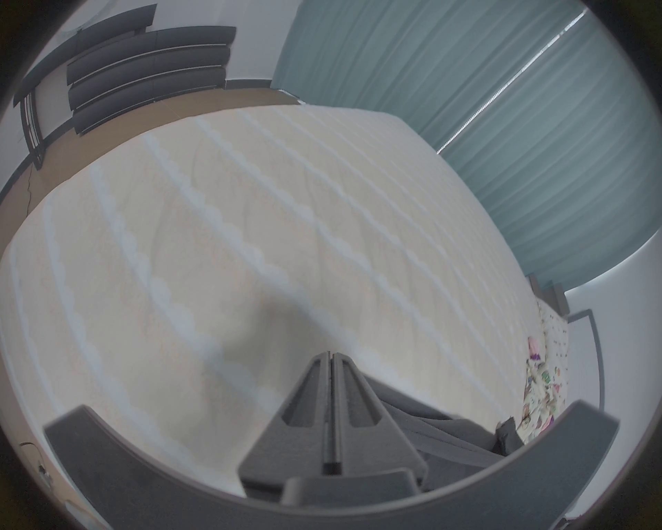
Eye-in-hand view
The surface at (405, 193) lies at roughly 12.9 inches from the camera.
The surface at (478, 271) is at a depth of 14.0 inches.
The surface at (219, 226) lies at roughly 5.8 inches from the camera.
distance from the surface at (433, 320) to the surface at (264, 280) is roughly 8.4 inches
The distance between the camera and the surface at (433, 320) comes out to 8.3 inches.
